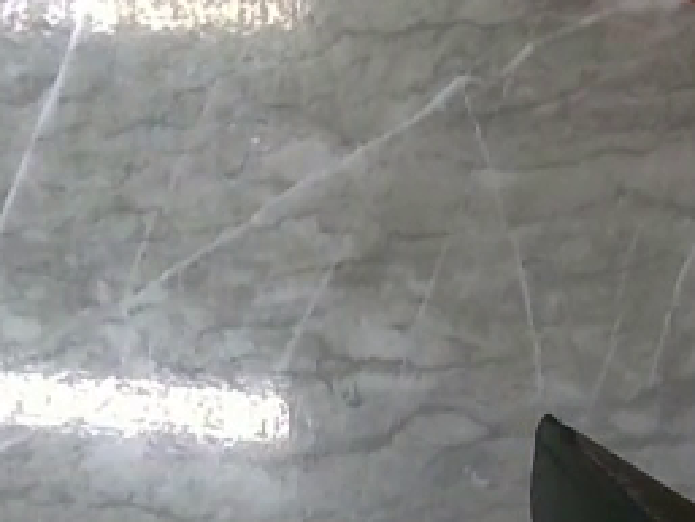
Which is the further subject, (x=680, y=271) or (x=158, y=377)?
(x=158, y=377)

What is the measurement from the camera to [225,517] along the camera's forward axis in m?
0.248

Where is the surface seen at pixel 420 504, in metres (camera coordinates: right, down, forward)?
(0.016, 0.055, 0.240)

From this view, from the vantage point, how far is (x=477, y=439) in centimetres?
23.6

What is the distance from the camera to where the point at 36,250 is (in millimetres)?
247

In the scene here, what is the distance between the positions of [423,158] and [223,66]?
4.8cm

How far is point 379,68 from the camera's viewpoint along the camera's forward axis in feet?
0.753

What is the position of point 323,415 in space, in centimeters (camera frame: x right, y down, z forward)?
(-0.6, 3.5, 24.1)

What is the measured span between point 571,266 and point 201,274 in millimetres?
82

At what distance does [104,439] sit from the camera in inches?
9.86

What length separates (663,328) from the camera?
226mm

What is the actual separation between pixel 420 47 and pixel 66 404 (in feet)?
0.383

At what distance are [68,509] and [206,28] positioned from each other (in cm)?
12.0

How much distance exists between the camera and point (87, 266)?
0.246 meters

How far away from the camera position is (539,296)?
0.754 feet

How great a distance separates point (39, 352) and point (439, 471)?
0.099m

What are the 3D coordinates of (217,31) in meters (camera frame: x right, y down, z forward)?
(-0.029, -0.050, 0.234)

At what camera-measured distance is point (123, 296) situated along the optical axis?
0.245 metres

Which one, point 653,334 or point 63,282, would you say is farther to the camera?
point 63,282

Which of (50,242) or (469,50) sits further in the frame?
(50,242)

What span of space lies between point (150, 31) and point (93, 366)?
79mm
